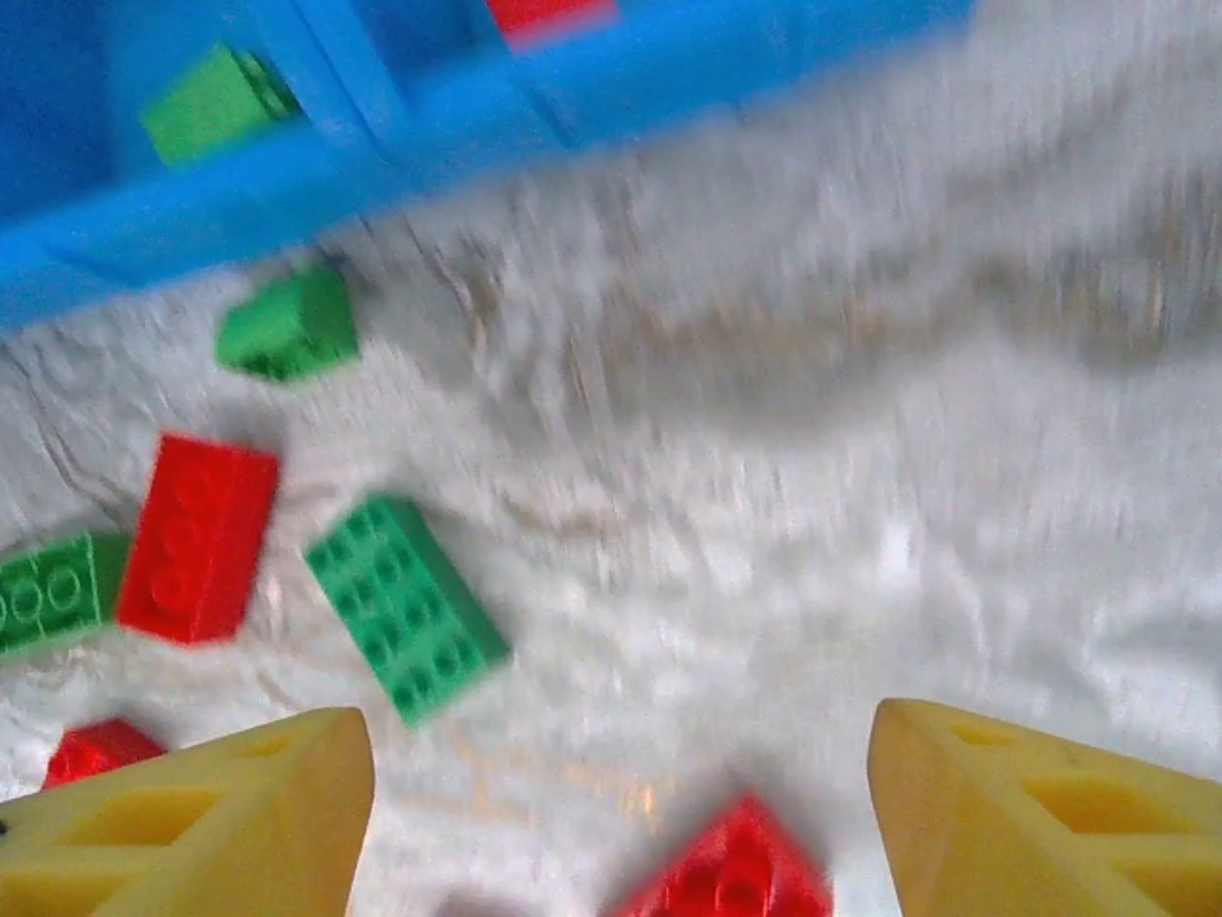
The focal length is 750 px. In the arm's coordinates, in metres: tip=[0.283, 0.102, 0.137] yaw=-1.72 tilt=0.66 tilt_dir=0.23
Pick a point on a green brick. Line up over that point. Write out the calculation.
Green brick: at (426, 639)
Spot straight below the gripper: (742, 651)
Offset right in the picture ≈ -0.087 m
Offset up in the picture ≈ 0.005 m
Picture right, in the arm's axes = (cos(yaw), sin(yaw)) = (cos(-1.72), sin(-1.72)) = (-0.149, -0.989)
Picture up, in the arm's axes = (-sin(yaw), cos(yaw)) = (0.989, -0.149)
Move = offset right × picture right + offset up × picture up = -0.087 × (-0.149, -0.989) + 0.005 × (0.989, -0.149) = (0.018, 0.085) m
New position = tip + move = (0.283, 0.102) + (0.018, 0.085) = (0.301, 0.187) m
Distance to move = √(0.018² + 0.085²) = 0.087 m
Lined up before moving (within 0.02 m)? 0.087 ≥ 0.02, so no
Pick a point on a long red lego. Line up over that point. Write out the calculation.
Long red lego: at (90, 749)
Spot straight below the gripper: (742, 651)
Offset right in the picture ≈ -0.208 m
Offset up in the picture ≈ -0.030 m
Picture right, in the arm's axes = (cos(yaw), sin(yaw)) = (cos(-1.72), sin(-1.72)) = (-0.149, -0.989)
Picture up, in the arm's axes = (-sin(yaw), cos(yaw)) = (0.989, -0.149)
Move = offset right × picture right + offset up × picture up = -0.208 × (-0.149, -0.989) + (-0.030) × (0.989, -0.149) = (0.001, 0.210) m
New position = tip + move = (0.283, 0.102) + (0.001, 0.210) = (0.284, 0.312) m
Distance to move = √(0.001² + 0.210²) = 0.210 m
Lined up before moving (within 0.02 m)? 0.210 ≥ 0.02, so no
